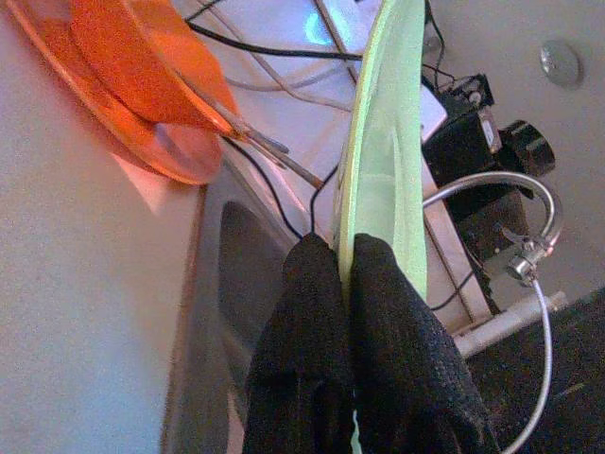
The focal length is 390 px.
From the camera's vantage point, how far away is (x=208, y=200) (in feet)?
1.144

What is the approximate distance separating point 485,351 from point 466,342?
3.1 cm

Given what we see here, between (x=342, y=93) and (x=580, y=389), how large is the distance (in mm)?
508

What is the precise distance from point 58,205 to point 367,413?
0.535 feet

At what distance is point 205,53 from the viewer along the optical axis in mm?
375

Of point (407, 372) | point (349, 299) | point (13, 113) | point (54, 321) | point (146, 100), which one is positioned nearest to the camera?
point (407, 372)

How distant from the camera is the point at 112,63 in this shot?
0.229 meters

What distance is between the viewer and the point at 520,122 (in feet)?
2.428

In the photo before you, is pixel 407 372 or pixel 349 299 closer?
pixel 407 372

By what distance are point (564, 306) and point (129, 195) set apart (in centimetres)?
60.6

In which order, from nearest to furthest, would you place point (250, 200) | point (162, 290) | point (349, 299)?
point (349, 299), point (162, 290), point (250, 200)

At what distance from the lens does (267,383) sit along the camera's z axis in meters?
0.061

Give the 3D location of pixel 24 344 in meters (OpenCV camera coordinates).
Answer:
(-0.089, 0.036, 0.123)

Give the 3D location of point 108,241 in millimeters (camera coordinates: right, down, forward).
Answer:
(-96, 4, 189)

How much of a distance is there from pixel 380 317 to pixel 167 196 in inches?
9.56

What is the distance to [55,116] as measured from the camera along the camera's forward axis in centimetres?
19.7

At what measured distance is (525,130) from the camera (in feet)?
2.349

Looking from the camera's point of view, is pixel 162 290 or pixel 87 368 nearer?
pixel 87 368

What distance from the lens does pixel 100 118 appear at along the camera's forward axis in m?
0.220

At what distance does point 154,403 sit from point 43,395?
50 mm

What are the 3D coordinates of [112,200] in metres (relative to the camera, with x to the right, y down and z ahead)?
(-0.105, -0.018, 0.211)

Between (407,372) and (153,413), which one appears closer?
(407,372)

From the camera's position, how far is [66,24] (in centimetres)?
21.6
